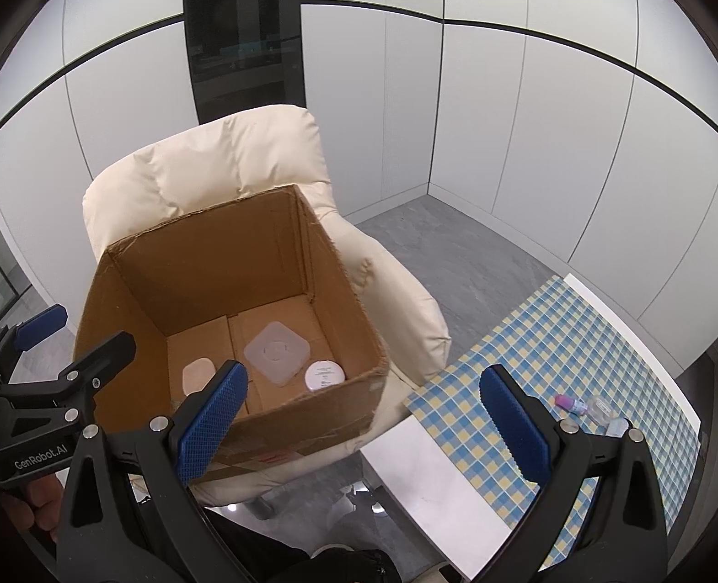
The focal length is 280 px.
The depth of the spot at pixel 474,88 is 967 mm.
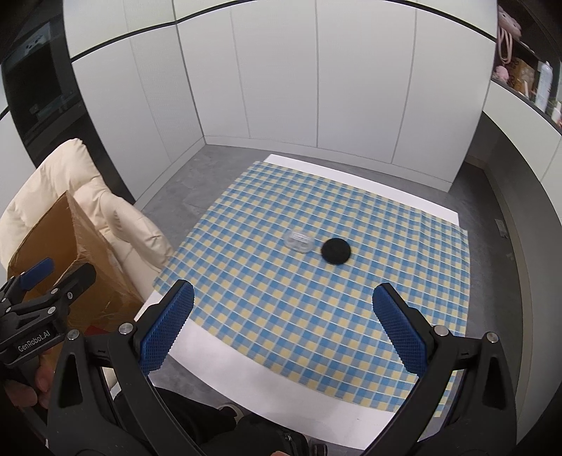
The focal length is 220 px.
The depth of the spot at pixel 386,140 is 1056 mm.
